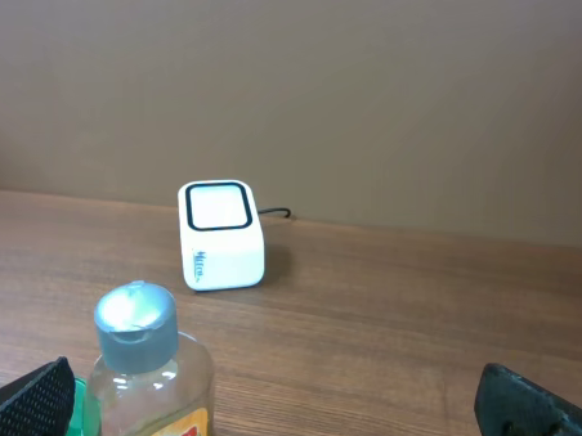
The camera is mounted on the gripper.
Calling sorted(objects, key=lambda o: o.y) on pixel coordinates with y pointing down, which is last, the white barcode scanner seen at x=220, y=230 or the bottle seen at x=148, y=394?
the bottle
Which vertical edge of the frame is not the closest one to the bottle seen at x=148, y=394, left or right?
right
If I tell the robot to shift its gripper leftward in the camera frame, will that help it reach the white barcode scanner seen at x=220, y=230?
yes
